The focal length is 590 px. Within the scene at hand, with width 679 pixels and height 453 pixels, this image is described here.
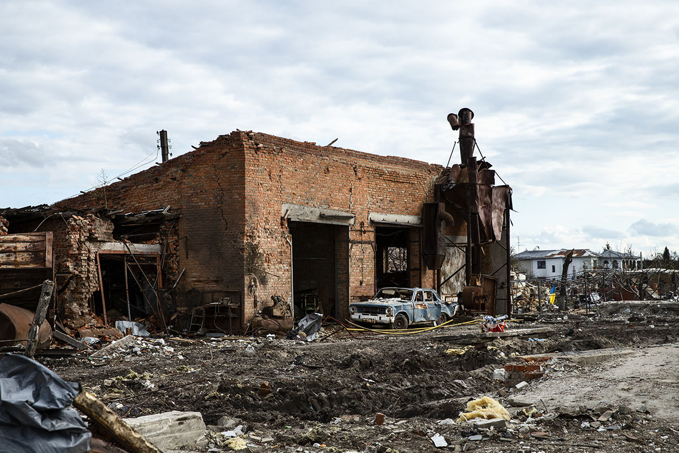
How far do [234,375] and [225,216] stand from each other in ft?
27.0

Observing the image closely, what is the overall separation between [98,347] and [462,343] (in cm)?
828

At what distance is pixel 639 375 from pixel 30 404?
822 cm

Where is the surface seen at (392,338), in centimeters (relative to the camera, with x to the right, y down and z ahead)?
(149, 310, 1630)

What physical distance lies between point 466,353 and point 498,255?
1469 centimetres

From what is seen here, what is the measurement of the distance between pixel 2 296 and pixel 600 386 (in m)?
11.6

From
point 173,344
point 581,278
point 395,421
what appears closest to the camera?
point 395,421

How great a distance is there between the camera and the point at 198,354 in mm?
12742

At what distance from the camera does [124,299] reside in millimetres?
18156

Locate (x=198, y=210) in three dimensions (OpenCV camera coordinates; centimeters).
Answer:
(-428, -47, 1786)

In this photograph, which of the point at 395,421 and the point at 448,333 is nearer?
the point at 395,421

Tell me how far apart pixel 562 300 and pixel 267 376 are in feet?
73.9

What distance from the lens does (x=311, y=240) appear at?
22.3 meters

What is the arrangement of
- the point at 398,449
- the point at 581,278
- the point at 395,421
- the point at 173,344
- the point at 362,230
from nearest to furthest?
1. the point at 398,449
2. the point at 395,421
3. the point at 173,344
4. the point at 362,230
5. the point at 581,278

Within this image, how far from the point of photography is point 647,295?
33688 millimetres

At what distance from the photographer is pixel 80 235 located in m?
15.3

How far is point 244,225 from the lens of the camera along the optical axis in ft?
56.7

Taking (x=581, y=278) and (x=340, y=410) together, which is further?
(x=581, y=278)

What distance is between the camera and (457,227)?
2480 cm

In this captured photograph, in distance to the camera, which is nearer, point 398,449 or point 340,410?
point 398,449

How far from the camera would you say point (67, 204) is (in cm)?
2508

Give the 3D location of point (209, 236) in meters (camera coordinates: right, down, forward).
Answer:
(-3.94, 0.32, 17.70)

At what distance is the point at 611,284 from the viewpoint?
35.9 metres
